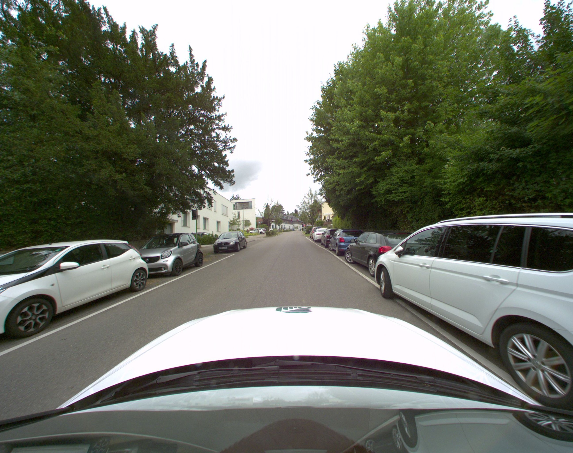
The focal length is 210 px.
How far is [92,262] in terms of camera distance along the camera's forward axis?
179 inches

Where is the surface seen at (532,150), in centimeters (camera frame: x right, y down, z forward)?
(535, -163, 475)

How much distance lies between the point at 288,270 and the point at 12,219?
8.85 metres

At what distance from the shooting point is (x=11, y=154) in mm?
6906

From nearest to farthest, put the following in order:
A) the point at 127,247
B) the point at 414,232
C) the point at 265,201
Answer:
the point at 414,232 → the point at 127,247 → the point at 265,201

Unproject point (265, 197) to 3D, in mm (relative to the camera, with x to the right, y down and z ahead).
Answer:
(-4612, -5061, 39119)

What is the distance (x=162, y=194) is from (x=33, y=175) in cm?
393

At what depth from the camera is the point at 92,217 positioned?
30.7 ft

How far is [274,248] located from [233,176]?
5.89 m

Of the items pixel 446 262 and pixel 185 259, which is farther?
pixel 185 259

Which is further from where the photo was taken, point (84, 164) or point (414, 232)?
point (84, 164)

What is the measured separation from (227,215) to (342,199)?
3262 cm

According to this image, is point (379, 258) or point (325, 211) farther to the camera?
point (325, 211)

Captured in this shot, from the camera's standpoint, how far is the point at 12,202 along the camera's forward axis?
21.6 feet

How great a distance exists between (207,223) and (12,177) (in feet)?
91.5

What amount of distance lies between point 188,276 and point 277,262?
366 cm

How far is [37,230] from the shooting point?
7.93 metres

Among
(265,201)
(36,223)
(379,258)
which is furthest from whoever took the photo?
(265,201)

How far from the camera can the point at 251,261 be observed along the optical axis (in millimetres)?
10172

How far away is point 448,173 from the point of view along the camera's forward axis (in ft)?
26.5

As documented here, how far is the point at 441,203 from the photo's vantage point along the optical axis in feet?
29.8

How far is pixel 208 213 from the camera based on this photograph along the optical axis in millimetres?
34668

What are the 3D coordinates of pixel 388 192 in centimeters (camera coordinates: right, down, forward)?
(520, -171, 1137)
